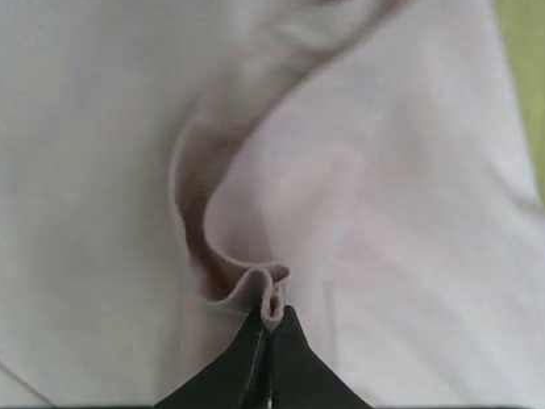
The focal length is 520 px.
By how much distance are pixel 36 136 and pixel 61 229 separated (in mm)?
27

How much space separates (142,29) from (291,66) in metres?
0.040

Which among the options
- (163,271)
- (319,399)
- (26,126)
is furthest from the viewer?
(163,271)

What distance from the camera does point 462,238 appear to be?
0.174m

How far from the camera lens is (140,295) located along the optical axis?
0.159 meters

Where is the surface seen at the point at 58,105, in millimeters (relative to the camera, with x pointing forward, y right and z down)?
(137, -55, -25)

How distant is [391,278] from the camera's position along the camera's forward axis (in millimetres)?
175

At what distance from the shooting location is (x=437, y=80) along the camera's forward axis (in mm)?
155

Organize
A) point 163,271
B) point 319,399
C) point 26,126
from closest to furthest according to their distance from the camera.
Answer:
point 319,399
point 26,126
point 163,271

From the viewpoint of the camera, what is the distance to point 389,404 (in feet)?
0.634

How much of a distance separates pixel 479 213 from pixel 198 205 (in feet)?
0.306

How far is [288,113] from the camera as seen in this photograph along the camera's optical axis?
14.9 cm

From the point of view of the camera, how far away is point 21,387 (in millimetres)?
164

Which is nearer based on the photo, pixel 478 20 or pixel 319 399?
pixel 319 399

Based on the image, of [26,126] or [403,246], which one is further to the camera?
[403,246]

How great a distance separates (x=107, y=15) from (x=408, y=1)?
0.079 metres

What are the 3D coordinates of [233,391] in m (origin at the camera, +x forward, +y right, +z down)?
(0.084, -0.006, 0.031)

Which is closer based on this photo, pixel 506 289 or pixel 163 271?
pixel 163 271

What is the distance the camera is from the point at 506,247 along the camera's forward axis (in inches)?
6.98

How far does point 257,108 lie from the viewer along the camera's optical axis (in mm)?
149

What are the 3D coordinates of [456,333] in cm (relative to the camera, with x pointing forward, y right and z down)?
(18.7, 6.9, 4.8)

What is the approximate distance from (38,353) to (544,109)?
7.25 inches

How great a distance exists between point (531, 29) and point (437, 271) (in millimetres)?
84
